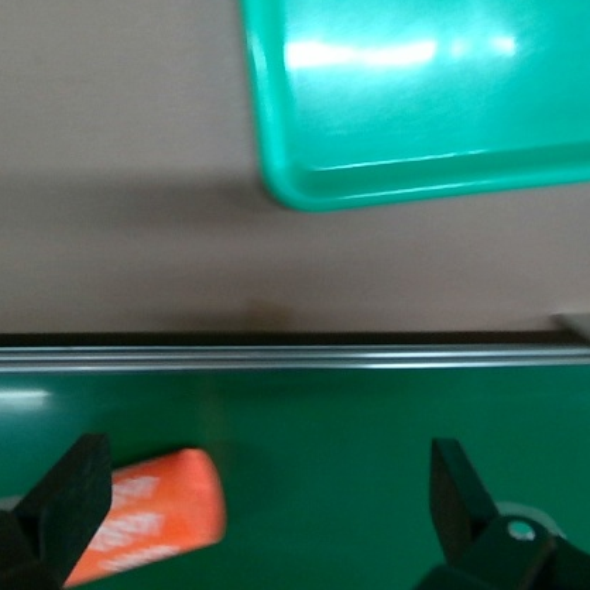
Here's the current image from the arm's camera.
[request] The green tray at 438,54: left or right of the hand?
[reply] Looks like right.
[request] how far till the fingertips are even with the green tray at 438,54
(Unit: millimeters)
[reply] Close to 169 mm.
